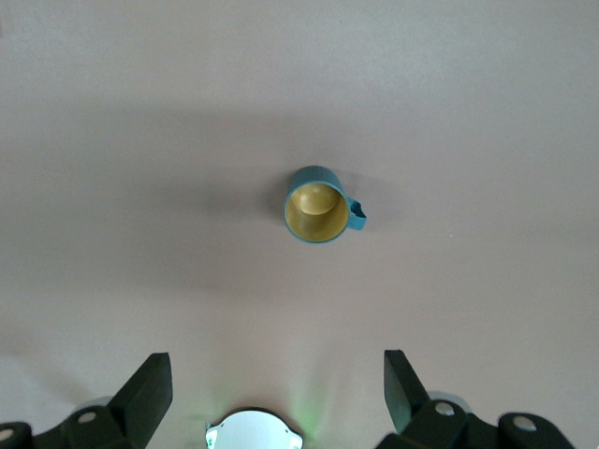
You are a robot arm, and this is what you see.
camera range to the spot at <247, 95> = 476 mm.
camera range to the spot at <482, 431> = 101 mm.
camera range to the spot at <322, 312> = 602 mm.
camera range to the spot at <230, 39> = 452 mm.
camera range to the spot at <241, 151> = 505 mm.
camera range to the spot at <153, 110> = 487 mm.
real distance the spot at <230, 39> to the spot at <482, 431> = 477 mm.
